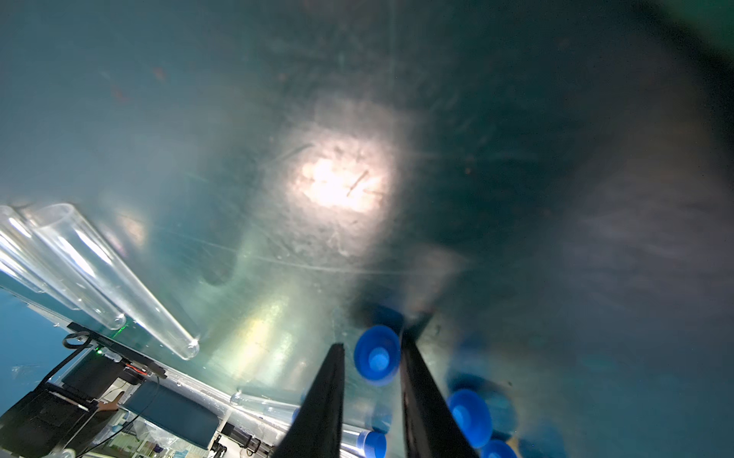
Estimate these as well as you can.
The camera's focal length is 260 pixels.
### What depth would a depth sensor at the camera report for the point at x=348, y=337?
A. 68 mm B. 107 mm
B

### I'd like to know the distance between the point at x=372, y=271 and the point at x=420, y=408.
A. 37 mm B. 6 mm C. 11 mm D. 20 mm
A

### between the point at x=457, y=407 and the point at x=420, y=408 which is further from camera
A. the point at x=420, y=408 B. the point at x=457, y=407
B

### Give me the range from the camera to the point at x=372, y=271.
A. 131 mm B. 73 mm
B

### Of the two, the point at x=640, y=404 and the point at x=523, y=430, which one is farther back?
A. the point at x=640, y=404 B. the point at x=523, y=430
B

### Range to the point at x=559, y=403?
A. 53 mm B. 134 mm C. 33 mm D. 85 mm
D

